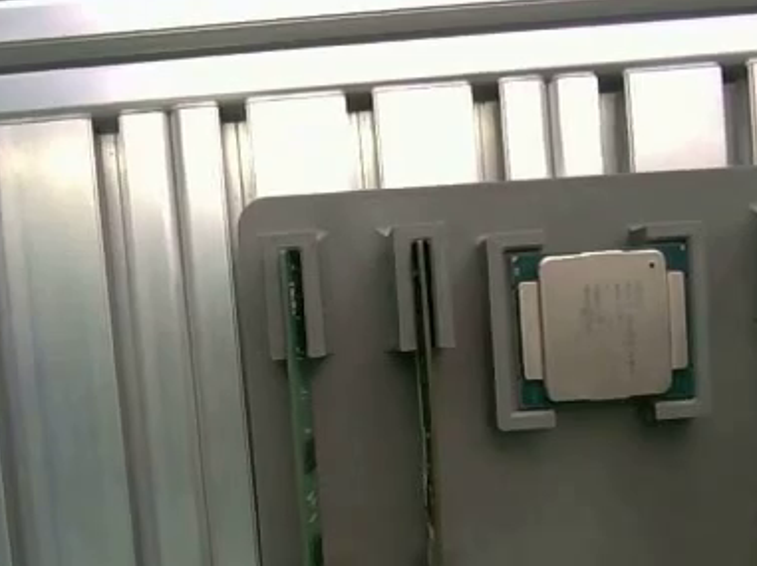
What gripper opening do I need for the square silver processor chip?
roughly 3.8 cm
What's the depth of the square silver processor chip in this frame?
roughly 22.8 cm
